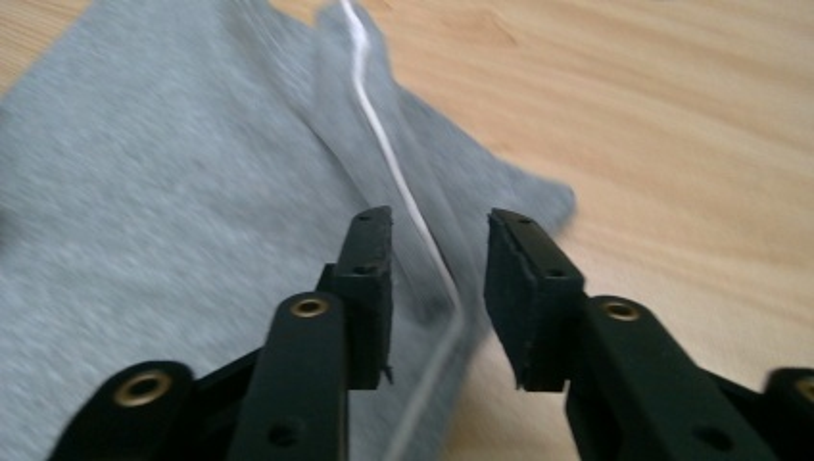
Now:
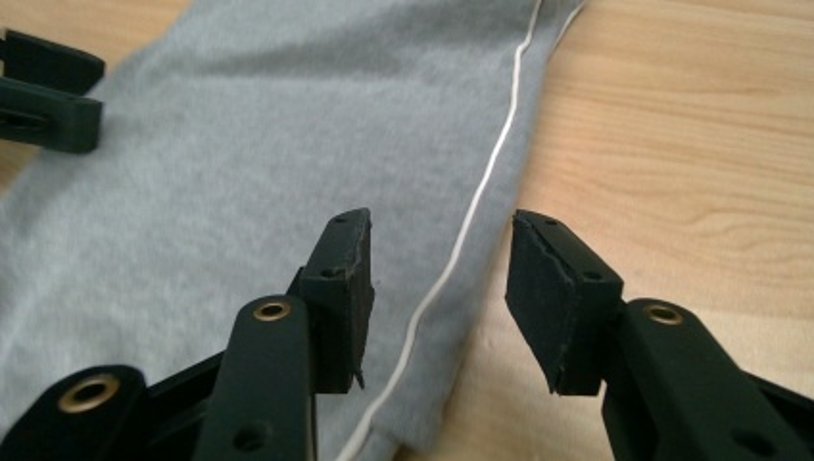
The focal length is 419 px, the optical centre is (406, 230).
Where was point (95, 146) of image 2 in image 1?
moved
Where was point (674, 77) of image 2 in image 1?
[692, 227]
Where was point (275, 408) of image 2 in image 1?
on the gripper
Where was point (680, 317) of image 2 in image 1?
on the gripper
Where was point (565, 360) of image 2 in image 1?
on the gripper
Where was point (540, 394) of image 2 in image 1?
out of view
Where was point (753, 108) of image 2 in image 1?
[778, 285]
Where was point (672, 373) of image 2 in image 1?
on the gripper
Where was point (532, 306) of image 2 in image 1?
on the gripper
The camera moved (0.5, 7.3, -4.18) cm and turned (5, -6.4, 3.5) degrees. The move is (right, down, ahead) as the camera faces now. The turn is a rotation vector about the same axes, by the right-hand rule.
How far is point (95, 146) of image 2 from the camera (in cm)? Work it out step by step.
Same point in image 1: it moved, so can't triangulate
Depth by eye ≈ 19.3 cm
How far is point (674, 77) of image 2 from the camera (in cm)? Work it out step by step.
Same point in image 1: (692, 227)
Lens distortion: small
Corrected for the turn = (692, 227) rotated by (-5, 6.4, -3.5) degrees = (767, 244)
Shift in y = 244 - 77 = 167 px
Pixels from centre = 244 - 230 = 14 px
Depth = (focal length * move down - pixels from centre * move ahead) / shift = (419 * 7.3 - 14 * (-4.18)) / 167 = (3058.7 - (-58.52)) / 167 = 3117.22 / 167 = 18.7 cm
